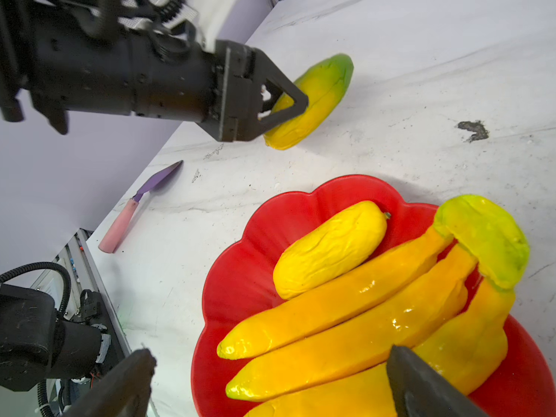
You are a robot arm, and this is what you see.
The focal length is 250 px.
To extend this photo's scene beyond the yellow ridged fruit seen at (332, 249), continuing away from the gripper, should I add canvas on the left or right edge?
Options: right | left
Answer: right
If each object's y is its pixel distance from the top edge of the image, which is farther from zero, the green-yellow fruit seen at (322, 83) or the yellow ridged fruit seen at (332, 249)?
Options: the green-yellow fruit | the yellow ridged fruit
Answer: the yellow ridged fruit
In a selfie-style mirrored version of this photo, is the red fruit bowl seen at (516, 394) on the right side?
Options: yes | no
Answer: no
